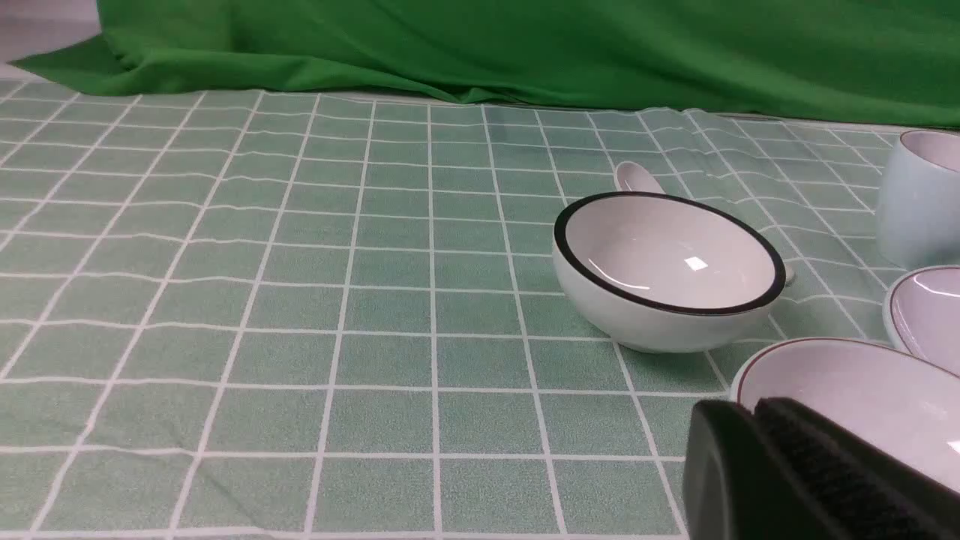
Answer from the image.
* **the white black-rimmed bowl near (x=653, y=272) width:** 111 mm
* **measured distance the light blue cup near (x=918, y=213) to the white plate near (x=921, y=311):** 85 mm
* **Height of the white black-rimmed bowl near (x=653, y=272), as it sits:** 53 mm
